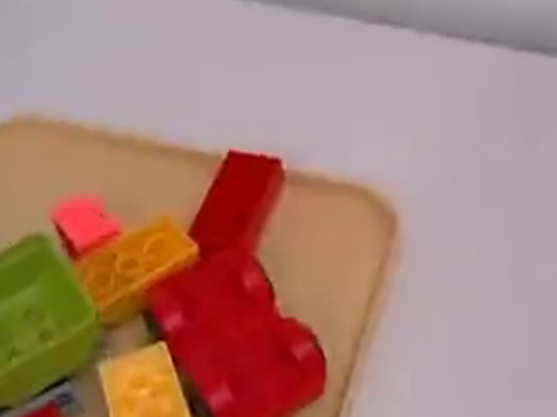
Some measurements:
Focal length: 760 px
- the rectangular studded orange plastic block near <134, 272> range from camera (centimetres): 40.1
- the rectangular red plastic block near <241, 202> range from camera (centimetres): 42.5
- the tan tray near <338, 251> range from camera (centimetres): 42.5
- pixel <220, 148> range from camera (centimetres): 48.7
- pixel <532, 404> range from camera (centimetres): 36.0
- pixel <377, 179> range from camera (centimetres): 46.0
